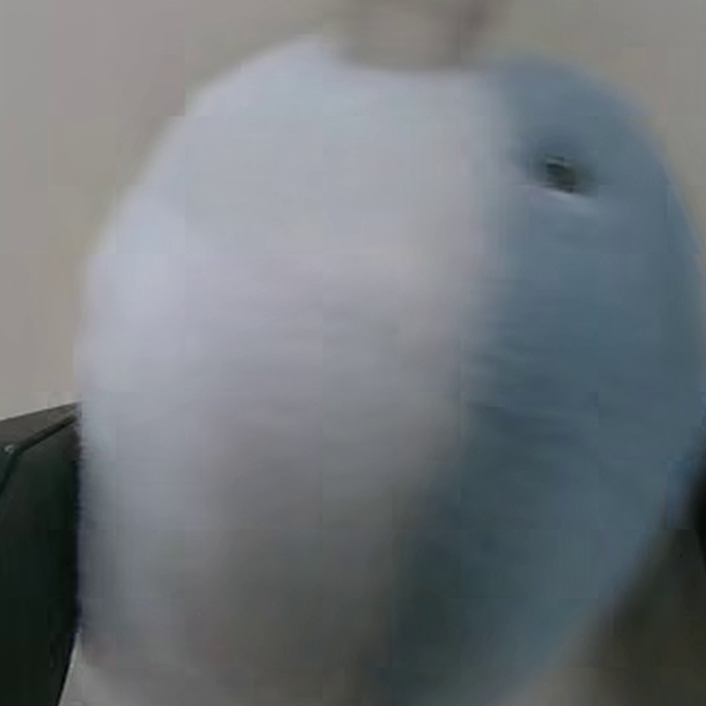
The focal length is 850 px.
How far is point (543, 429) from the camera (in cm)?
7.5
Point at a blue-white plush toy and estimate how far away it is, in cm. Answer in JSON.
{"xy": [397, 369], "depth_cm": 7.3}
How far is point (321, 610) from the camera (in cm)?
7.8
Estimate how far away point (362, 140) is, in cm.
7.9
